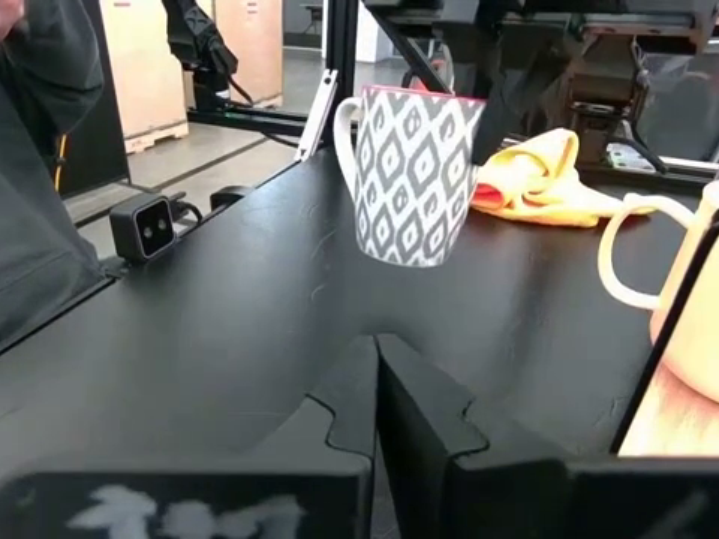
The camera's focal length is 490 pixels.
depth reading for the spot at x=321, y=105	70.8 centimeters
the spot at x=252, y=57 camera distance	375.7 centimeters
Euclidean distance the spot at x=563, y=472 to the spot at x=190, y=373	29.1 centimeters
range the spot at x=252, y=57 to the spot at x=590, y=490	417.8 centimeters
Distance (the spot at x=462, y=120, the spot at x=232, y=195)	33.1 centimeters
